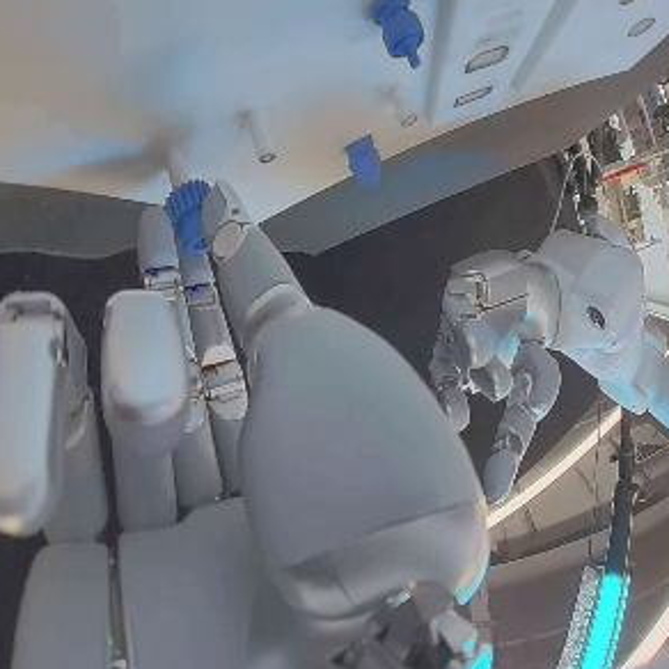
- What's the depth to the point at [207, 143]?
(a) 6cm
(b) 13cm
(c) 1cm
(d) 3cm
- b
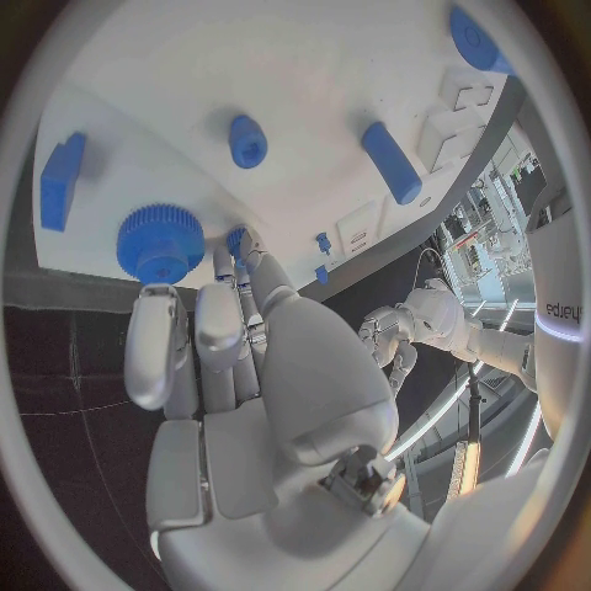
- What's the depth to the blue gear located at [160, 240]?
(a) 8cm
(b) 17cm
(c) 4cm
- a
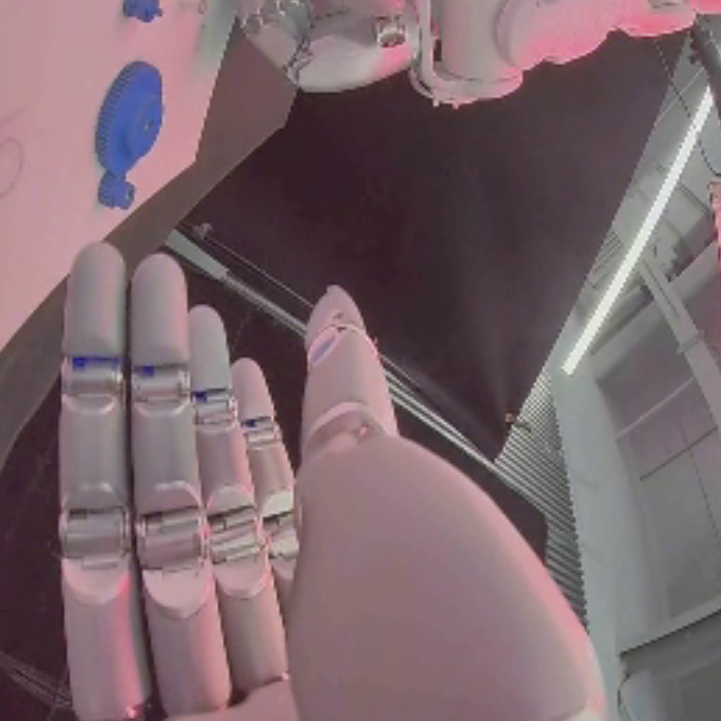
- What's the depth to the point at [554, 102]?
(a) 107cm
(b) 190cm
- a
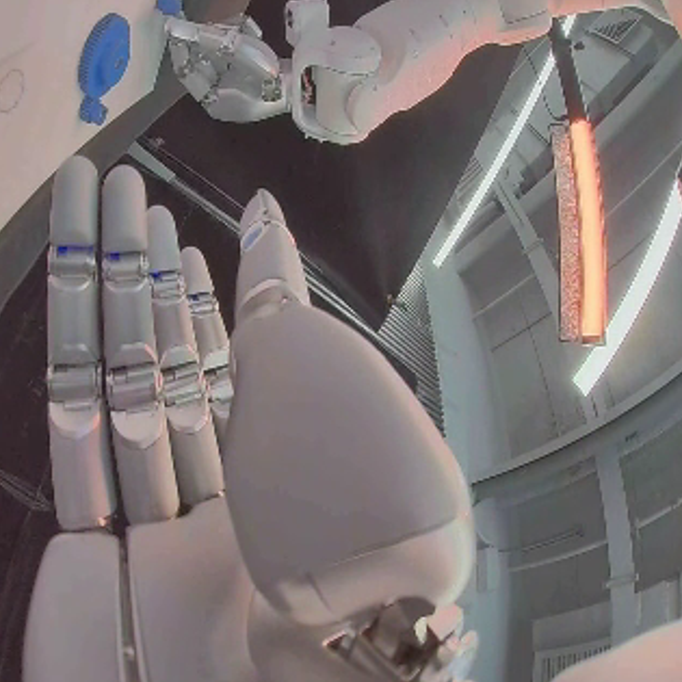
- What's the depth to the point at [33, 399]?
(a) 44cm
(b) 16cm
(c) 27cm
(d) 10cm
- a
